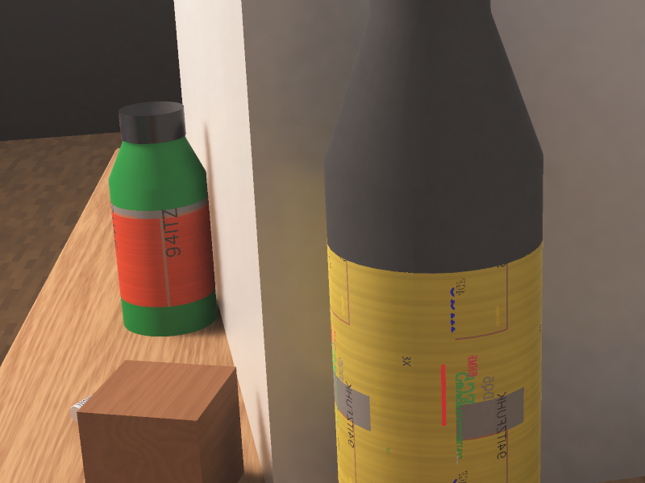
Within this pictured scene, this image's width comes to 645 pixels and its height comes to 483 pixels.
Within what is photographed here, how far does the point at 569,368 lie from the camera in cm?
42.6

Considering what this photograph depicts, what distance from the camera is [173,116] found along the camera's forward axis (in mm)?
566

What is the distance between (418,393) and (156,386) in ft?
0.432

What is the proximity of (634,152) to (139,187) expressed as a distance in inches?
9.57

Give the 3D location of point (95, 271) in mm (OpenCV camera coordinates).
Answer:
(-123, 16, 678)

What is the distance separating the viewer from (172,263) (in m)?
0.576

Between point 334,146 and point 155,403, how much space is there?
133 mm

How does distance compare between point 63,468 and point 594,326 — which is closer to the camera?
point 594,326

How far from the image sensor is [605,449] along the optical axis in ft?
1.438

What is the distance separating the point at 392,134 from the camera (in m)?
0.317

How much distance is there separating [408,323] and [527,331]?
35 mm

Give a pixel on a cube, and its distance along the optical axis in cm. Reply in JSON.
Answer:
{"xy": [163, 425], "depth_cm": 41.2}

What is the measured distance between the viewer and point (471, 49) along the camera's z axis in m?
0.316

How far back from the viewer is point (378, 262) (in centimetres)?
32.5

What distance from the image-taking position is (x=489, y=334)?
0.329m

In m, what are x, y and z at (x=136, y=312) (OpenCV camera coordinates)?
(-0.087, 0.034, 0.587)

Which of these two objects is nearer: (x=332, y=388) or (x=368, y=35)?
(x=368, y=35)

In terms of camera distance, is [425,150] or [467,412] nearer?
[425,150]
